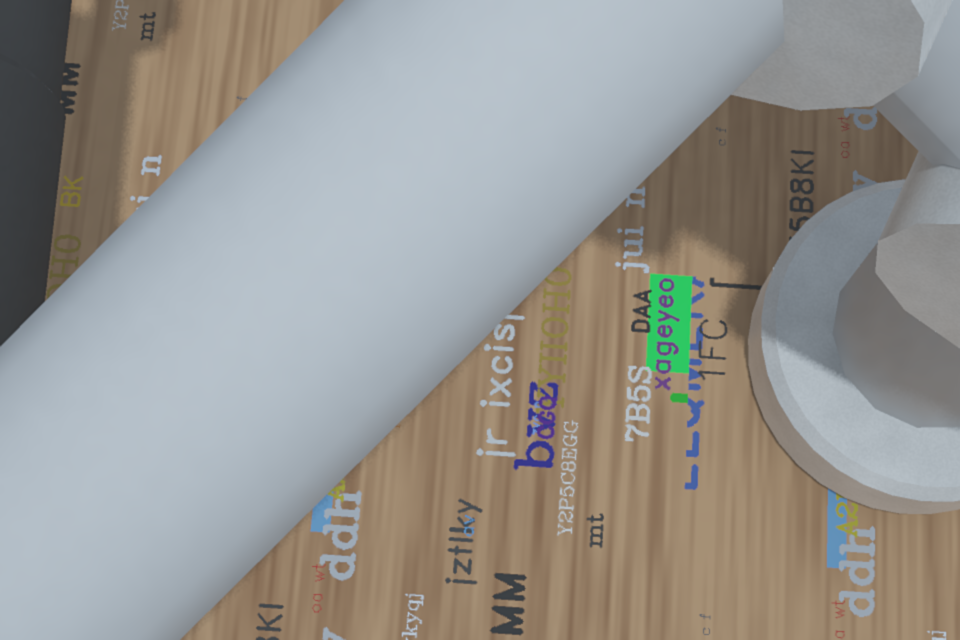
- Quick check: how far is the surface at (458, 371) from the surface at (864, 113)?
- 6.9 inches
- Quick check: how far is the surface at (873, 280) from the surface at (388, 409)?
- 8.7 inches
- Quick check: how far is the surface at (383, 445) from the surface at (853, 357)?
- 6.3 inches
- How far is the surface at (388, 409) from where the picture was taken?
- 11.7 inches
